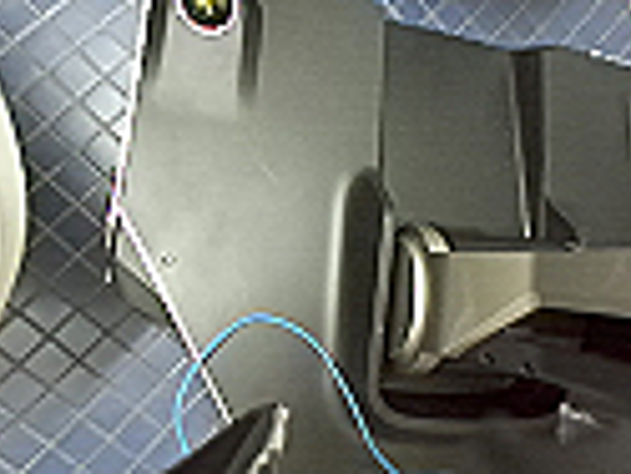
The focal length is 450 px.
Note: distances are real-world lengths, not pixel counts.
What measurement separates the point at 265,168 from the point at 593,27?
76.9 centimetres

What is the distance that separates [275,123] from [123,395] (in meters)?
0.462

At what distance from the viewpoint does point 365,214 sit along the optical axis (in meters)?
0.390

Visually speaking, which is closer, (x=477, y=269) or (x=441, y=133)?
(x=477, y=269)

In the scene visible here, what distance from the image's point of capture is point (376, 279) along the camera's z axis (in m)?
0.368

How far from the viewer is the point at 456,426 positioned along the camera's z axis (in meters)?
0.369

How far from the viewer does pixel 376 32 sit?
1.468 feet

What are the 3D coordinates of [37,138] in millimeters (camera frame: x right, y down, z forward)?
(-373, -132, 636)

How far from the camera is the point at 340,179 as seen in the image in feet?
1.351

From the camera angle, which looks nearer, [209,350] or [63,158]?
[209,350]

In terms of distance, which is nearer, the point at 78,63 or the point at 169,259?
the point at 169,259

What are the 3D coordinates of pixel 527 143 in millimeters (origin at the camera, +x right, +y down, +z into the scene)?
(233, -103, 488)

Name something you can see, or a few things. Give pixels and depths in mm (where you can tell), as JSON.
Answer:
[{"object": "thin blue cable", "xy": [265, 320]}, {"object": "blue checked floor", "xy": [53, 330], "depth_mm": 629}]

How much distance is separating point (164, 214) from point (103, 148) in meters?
0.341

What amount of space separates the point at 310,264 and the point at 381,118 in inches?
6.13

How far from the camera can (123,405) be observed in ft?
2.108

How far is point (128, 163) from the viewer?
37.7 centimetres

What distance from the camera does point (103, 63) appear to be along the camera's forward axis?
658 mm
